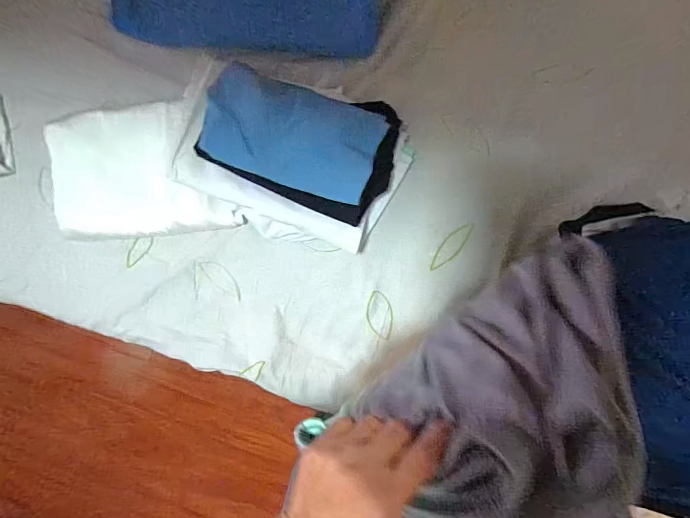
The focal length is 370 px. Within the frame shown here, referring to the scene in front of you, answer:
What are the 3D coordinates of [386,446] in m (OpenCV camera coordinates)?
(0.025, 0.114, 0.223)

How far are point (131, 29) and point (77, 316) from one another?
45.3 cm

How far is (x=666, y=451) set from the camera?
1.245ft

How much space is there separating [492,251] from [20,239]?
0.762 m

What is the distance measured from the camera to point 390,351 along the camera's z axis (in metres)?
0.538

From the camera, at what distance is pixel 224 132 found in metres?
0.460

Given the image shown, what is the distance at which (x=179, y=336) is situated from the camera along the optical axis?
58.6 cm

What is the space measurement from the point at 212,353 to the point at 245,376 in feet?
0.211

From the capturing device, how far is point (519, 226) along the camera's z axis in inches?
20.01

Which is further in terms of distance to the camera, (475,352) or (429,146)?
(429,146)

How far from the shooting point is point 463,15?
18.92 inches

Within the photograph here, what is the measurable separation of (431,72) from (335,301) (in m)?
0.345

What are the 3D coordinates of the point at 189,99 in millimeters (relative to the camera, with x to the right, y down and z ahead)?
(-214, -219, 506)

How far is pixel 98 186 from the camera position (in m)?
0.547

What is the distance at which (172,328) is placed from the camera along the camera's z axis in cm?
59.0

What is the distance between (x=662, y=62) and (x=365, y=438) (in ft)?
1.822

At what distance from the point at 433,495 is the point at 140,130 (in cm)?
55.9

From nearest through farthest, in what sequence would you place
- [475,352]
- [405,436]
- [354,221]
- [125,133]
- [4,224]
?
[405,436]
[475,352]
[354,221]
[125,133]
[4,224]

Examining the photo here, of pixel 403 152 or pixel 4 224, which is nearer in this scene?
pixel 403 152

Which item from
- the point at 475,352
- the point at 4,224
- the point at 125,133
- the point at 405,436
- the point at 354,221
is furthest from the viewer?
the point at 4,224

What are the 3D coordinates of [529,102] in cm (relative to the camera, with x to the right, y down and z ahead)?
(24.3, -20.6, 48.5)

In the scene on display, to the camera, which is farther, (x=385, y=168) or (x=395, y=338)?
(x=395, y=338)

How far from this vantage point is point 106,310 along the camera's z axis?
611 millimetres
